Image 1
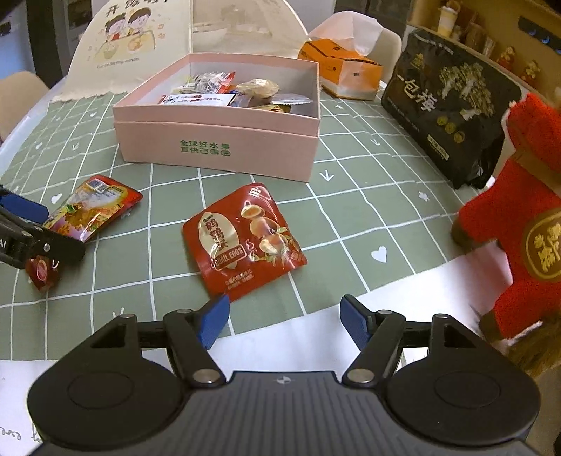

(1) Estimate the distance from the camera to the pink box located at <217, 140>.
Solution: 21.1 centimeters
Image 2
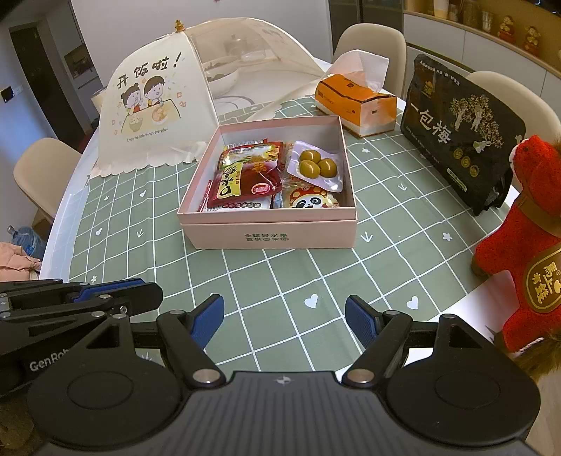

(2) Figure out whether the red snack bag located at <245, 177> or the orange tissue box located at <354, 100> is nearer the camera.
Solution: the red snack bag
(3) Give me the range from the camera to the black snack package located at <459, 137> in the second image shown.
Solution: 28.7 centimeters
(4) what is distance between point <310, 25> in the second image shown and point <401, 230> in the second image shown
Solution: 204.2 centimeters
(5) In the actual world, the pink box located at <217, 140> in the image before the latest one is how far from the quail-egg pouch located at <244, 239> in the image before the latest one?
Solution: 9.6 centimeters
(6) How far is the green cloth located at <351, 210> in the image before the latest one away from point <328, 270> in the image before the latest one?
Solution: 6.6 centimeters
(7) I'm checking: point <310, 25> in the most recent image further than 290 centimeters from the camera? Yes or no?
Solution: no
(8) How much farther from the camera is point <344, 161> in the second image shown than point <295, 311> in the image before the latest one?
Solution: 15.4 centimeters
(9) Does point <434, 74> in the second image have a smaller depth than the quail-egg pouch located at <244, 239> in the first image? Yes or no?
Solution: no
